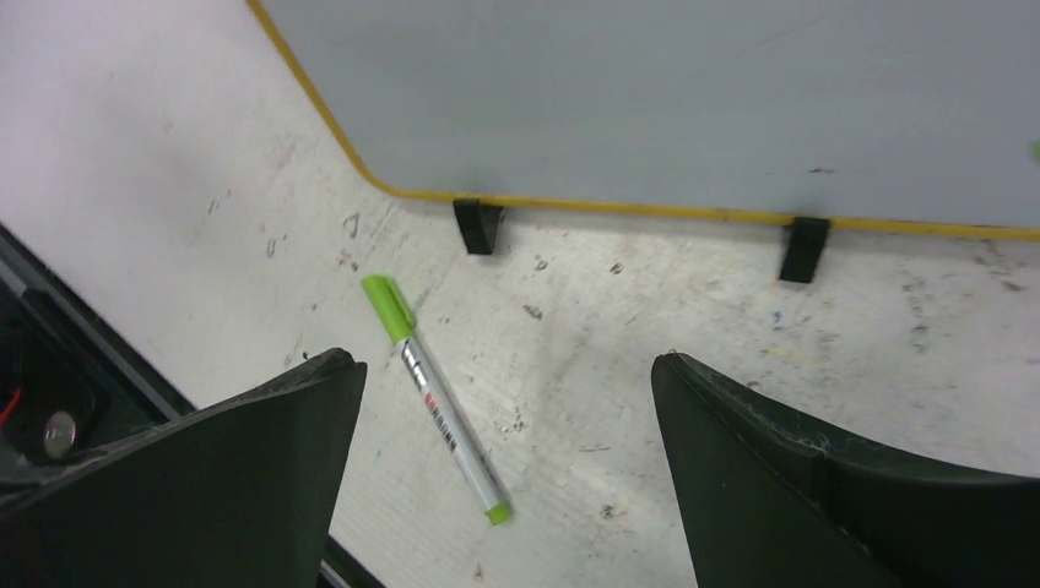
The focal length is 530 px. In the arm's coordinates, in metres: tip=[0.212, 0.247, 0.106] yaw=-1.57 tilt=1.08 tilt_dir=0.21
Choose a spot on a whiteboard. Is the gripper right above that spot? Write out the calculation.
Whiteboard: at (832, 109)
Spot straight below the gripper: (589, 368)
Error right in the image ≈ 0.094 m
Error up in the image ≈ 0.078 m
Image right, in the arm's axes = (cos(yaw), sin(yaw)) = (cos(-1.57), sin(-1.57)) = (0.001, -1.000)
Image up, in the arm's axes = (-sin(yaw), cos(yaw)) = (1.000, 0.001)
Move = error right * image right + error up * image up = 0.094 * (0.001, -1.000) + 0.078 * (1.000, 0.001) = (0.078, -0.094) m
Target = tip + move = (0.212, 0.247) + (0.078, -0.094) = (0.290, 0.153) m
Length of the move = sqrt(0.078^2 + (-0.094)^2) = 0.122 m
Lined up (within 0.02 m)? 0.122 >= 0.02, so no
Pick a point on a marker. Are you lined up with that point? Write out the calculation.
Marker: at (380, 287)
Spot straight below the gripper: (589, 368)
Error right in the image ≈ -0.112 m
Error up in the image ≈ 0.044 m
Image right, in the arm's axes = (cos(yaw), sin(yaw)) = (cos(-1.57), sin(-1.57)) = (0.001, -1.000)
Image up, in the arm's axes = (-sin(yaw), cos(yaw)) = (1.000, 0.001)
Move = error right * image right + error up * image up = -0.112 * (0.001, -1.000) + 0.044 * (1.000, 0.001) = (0.044, 0.112) m
Target = tip + move = (0.212, 0.247) + (0.044, 0.112) = (0.256, 0.359) m
Length of the move = sqrt(0.044^2 + 0.112^2) = 0.120 m
Lined up (within 0.02 m)? 0.120 >= 0.02, so no
